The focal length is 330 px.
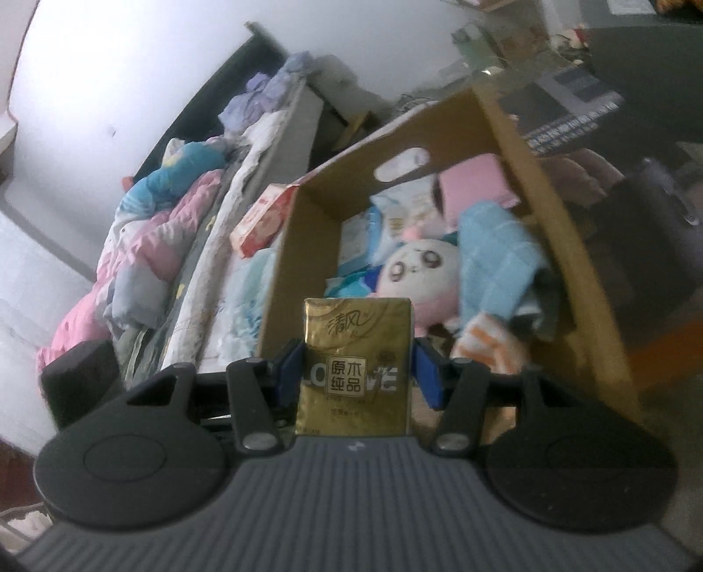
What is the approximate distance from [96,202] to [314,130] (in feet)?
8.590

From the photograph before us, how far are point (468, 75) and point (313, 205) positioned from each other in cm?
157.6

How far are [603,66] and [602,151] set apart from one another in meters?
0.547

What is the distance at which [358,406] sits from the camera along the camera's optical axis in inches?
4.86

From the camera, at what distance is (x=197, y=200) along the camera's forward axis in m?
1.122

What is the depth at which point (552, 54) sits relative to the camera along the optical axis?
1.073 m

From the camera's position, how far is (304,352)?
131mm

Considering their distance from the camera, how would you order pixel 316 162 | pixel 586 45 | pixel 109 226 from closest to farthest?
pixel 586 45, pixel 316 162, pixel 109 226

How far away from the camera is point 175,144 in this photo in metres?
1.798

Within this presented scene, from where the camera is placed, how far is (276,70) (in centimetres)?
164.4

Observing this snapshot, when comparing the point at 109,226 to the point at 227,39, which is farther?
the point at 109,226

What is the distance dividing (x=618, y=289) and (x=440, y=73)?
1842 millimetres

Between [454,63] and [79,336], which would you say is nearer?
[79,336]

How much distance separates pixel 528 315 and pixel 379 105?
1995 millimetres

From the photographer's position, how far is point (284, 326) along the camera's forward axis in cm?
33.4

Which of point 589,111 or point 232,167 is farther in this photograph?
point 232,167

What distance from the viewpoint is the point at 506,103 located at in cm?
51.9

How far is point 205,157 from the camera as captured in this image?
4.031ft

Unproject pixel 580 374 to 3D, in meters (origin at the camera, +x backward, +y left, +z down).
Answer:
(-0.208, -0.178, 0.083)

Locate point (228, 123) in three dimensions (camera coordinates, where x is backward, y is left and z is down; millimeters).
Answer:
(-1752, 787, -892)

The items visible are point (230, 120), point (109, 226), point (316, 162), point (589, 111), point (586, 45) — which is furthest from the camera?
point (109, 226)

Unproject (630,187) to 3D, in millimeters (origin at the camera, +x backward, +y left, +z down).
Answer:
(-291, -337, -103)

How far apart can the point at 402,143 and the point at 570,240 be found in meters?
0.278
